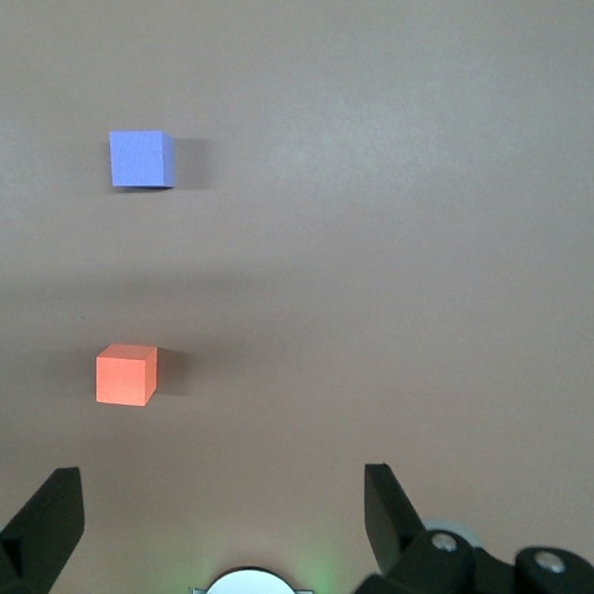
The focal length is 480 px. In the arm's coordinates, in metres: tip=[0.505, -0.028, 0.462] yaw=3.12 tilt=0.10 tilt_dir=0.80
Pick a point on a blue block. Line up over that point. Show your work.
Blue block: at (141, 154)
Spot straight below the gripper: (268, 276)
Gap right in the picture: about -0.137 m
Gap up in the picture: about 0.149 m
Picture right, in the arm's axes = (cos(yaw), sin(yaw)) = (cos(3.12), sin(3.12)) = (-1.000, 0.022)
Picture up, in the arm's axes = (-sin(yaw), cos(yaw)) = (-0.022, -1.000)
Move = gap right * picture right + gap up * picture up = -0.137 * (-1.000, 0.022) + 0.149 * (-0.022, -1.000) = (0.134, -0.152) m
New position = tip + move = (0.505, -0.028) + (0.134, -0.152) = (0.639, -0.180) m
Distance to move = sqrt(0.134^2 + (-0.152)^2) = 0.203 m
Lined up before moving (within 0.02 m)? 0.203 >= 0.02, so no
